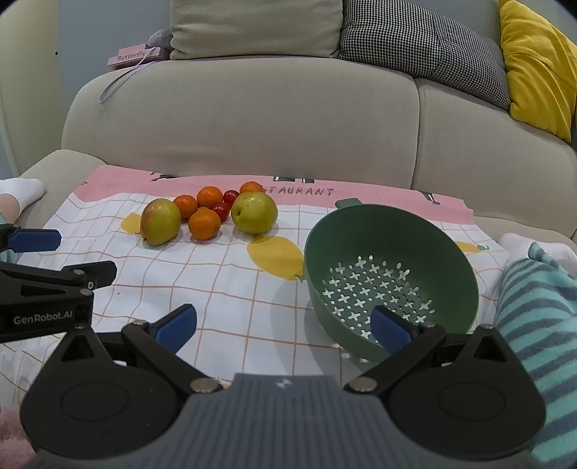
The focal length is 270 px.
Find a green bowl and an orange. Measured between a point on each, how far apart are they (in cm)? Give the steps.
Green bowl: pixel (367, 256), depth ≈ 35.3 cm
Orange: pixel (203, 223), depth ≈ 36.5 cm
Offset in the image plane ≈ 23.0 cm
Depth offset = 36.5 - 35.3 = 1.2 cm
Total distance = sqrt(offset in the image plane^2 + depth offset^2) = sqrt(23.0^2 + 1.2^2) = 23.0 cm
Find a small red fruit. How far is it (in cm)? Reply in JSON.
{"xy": [221, 209], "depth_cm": 40.6}
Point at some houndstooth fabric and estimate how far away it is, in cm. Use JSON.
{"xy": [397, 35], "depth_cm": 43.8}
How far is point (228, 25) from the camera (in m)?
0.45
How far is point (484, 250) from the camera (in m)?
0.37
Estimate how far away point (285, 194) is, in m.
0.49
